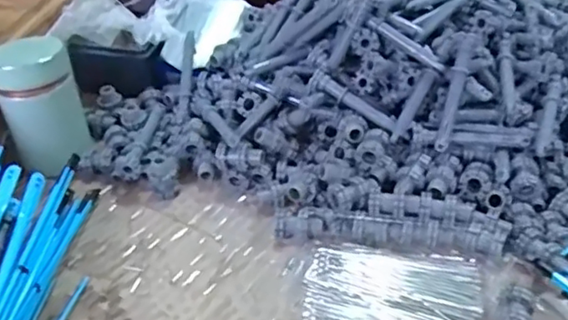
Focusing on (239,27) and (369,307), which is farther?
(239,27)

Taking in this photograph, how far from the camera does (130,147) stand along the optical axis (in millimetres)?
544

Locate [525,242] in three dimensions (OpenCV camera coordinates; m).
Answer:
(0.176, 0.060, 0.445)

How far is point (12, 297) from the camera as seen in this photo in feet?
1.382

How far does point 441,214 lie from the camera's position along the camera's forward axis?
456 mm

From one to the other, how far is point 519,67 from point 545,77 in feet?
0.087

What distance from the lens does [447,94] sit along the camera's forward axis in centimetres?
48.8

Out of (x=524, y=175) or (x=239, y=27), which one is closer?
(x=524, y=175)

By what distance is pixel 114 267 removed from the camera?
0.474 metres

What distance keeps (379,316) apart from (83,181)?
287 millimetres

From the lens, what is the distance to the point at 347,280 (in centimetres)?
45.3

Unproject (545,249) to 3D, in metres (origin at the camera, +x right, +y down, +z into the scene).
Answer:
(0.187, 0.064, 0.437)

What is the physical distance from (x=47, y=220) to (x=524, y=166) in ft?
1.237

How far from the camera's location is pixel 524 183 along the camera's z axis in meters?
0.477

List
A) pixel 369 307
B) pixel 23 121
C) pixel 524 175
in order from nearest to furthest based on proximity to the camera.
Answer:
1. pixel 369 307
2. pixel 524 175
3. pixel 23 121

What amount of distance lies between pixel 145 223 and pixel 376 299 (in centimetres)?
19.9

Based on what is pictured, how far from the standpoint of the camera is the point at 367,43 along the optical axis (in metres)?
0.500

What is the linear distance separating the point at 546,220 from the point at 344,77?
19.9cm

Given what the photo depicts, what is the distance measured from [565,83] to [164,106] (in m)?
0.369

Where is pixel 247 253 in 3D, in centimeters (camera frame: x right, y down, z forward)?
(-2.8, 7.3, 47.8)

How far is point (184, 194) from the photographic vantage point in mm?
531

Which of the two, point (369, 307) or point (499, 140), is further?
point (499, 140)

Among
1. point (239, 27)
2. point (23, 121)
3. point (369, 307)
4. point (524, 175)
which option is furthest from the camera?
point (239, 27)
